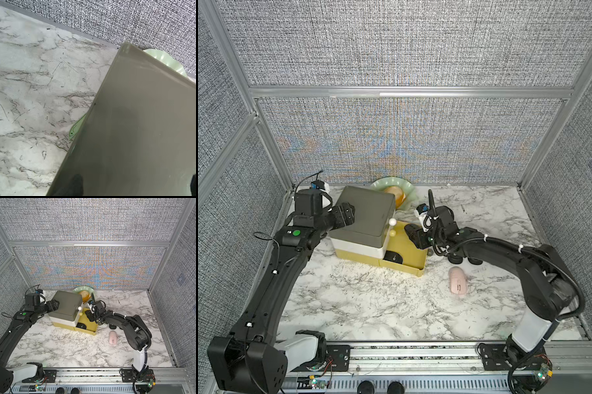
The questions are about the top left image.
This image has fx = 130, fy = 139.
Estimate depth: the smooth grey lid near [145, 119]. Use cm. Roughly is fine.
15 cm
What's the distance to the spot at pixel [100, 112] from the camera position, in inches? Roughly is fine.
6 in
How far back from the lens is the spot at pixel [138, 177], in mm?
123 mm
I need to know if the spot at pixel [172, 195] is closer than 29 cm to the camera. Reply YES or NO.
YES
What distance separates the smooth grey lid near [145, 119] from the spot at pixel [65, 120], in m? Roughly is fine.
0.23 m
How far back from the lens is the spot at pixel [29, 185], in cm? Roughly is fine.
28 cm
